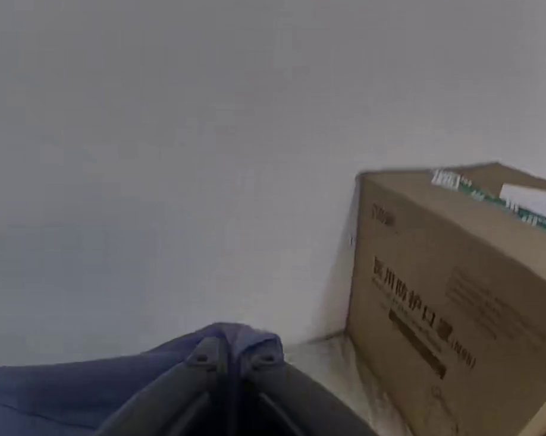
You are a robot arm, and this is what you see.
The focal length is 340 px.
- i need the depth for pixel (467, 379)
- Approximately 503 millimetres.
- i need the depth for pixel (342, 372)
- Approximately 840 millimetres.
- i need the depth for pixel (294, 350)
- Approximately 923 millimetres.
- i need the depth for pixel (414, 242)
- Approximately 647 millimetres.
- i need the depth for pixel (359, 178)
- Approximately 801 millimetres.
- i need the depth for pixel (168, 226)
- Approximately 702 millimetres.
